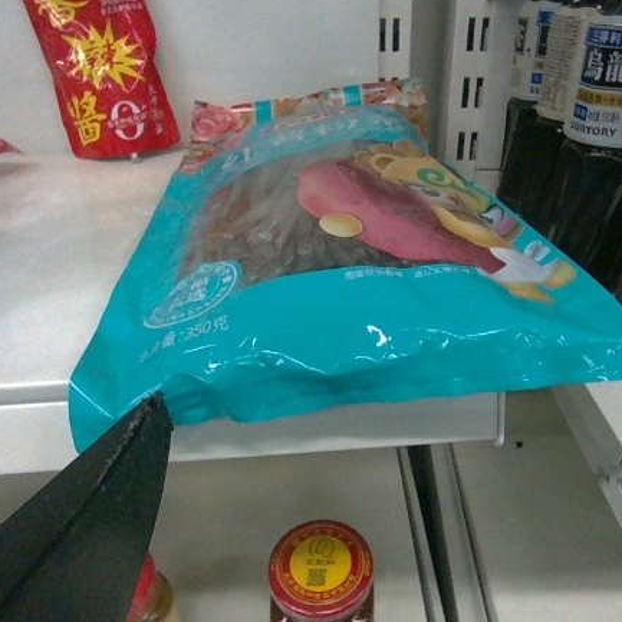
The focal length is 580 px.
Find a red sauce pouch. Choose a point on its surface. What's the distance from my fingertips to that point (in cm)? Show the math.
Where the fingertips would meet: pixel (405, 422), depth ~ 10.0 cm
Red sauce pouch: pixel (95, 56), depth ~ 45.9 cm
Forward = object depth - fingertip depth = 45.9 - 10.0 = 35.9 cm
Right of the fingertips ~ -21.6 cm
Down from the fingertips ~ -21.1 cm
Distance = sqrt(forward**2 + right**2 + down**2) = sqrt(35.9**2 + (-21.6)**2 + (-21.1)**2) = 46.9 cm
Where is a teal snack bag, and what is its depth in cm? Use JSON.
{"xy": [339, 276], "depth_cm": 22.5}
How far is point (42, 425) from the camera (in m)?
0.237
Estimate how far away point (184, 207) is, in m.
0.346
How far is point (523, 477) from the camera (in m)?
0.538
